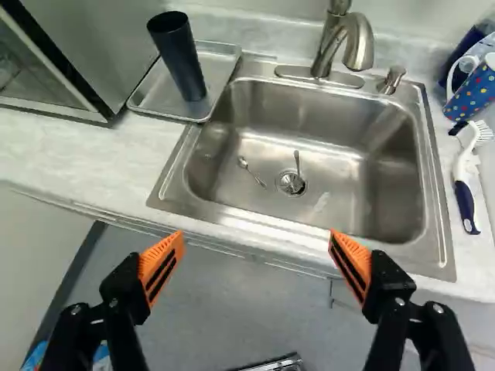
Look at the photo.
grip width for the cup at (x=172, y=40): 7.6 cm
camera-nearest of the metal tray at (x=157, y=97) and the faucet at (x=358, y=35): the faucet
spatial distance the cup at (x=172, y=40) to the faucet at (x=358, y=35): 35.0 cm
